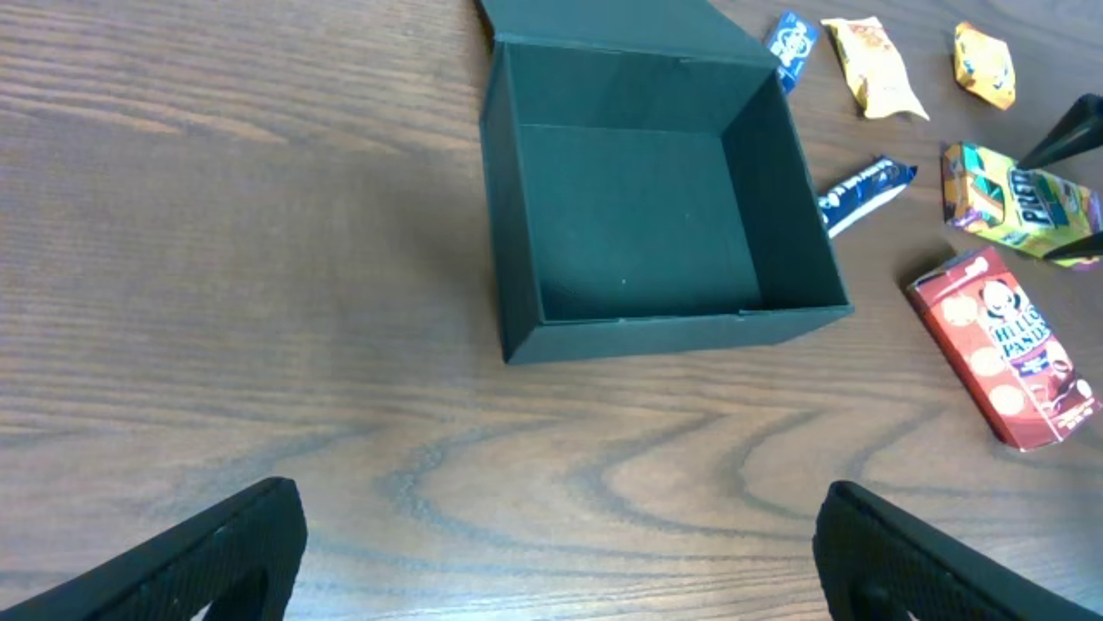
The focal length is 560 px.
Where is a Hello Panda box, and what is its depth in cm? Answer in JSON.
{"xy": [1005, 352], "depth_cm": 40.9}
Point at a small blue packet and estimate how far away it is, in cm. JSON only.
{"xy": [871, 188], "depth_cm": 45.0}
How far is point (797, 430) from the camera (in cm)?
38.9
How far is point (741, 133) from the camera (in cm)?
42.8
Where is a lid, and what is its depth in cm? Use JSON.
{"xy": [660, 26], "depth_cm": 39.3}
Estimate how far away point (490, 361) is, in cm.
34.9
